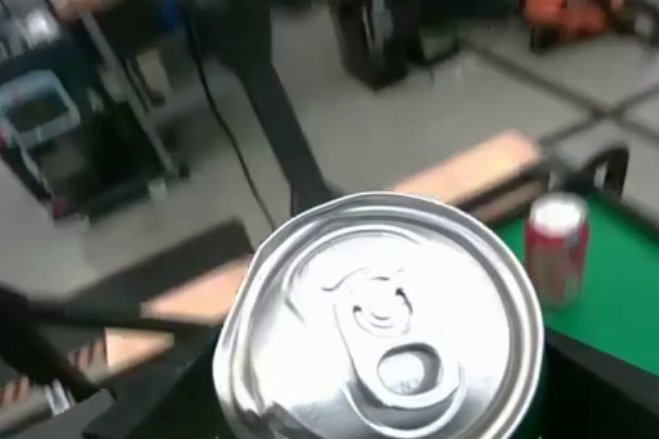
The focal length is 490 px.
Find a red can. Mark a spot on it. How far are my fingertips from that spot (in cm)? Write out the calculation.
Where the fingertips would meet: pixel (370, 346), depth ≈ 10.9 cm
Red can: pixel (557, 228), depth ≈ 50.6 cm
Forward = object depth − fingertip depth = 50.6 − 10.9 = 39.7 cm
Right of the fingertips ≈ 23.2 cm
Down from the fingertips ≈ -5.4 cm
Straight-line distance = √(forward² + right² + down²) = √(39.7² + 23.2² + (-5.4)²) = 46.3 cm
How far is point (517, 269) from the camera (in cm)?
8.9
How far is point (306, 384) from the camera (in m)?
0.082
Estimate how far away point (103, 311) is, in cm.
54.4
